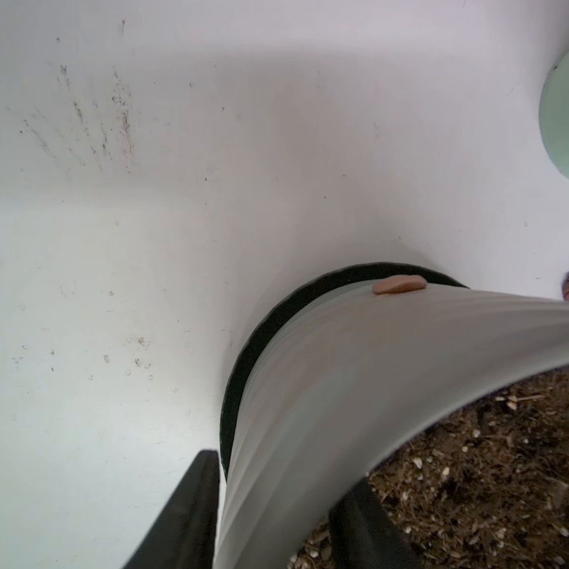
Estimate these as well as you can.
Centering the tool tip on the soil located at x=500, y=491 calls for a sideways translation of 11 centimetres right.
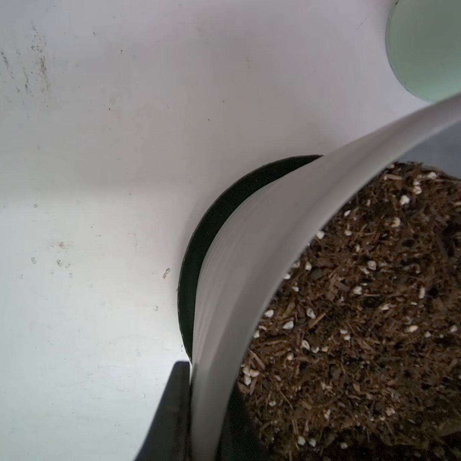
Centering the tool tip on the soil located at x=391, y=363 calls for a sideways translation of 11 centimetres right.
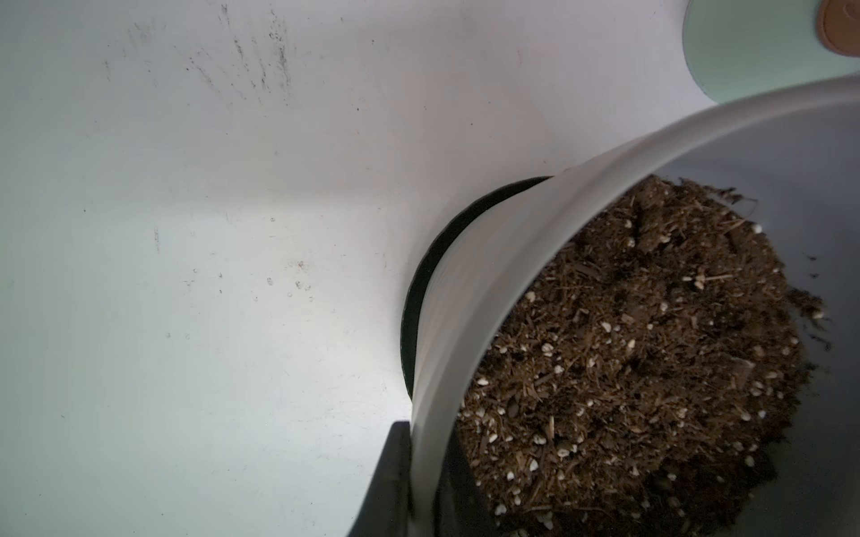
Centering the tool tip on the soil located at x=631, y=399 calls for a sideways translation of 10 centimetres right.
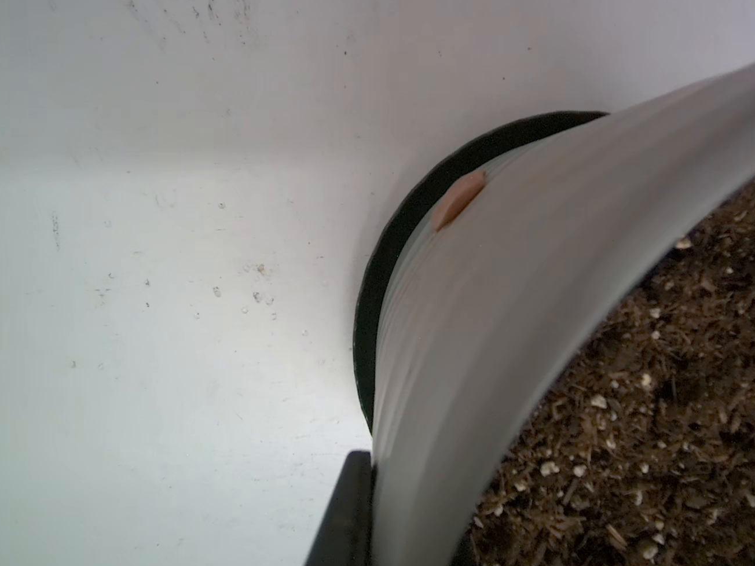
Centering the tool tip on the soil located at x=706, y=461 calls for a sideways translation of 12 centimetres right.
